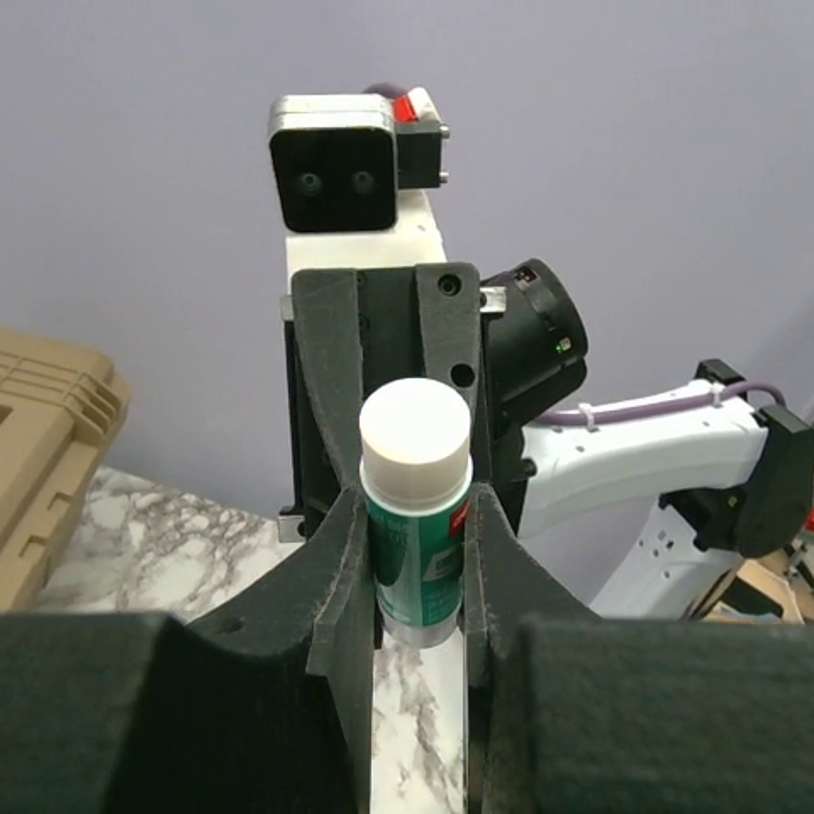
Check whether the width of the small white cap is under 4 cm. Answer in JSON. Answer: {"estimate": true}
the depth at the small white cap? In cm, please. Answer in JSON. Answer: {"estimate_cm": 11}
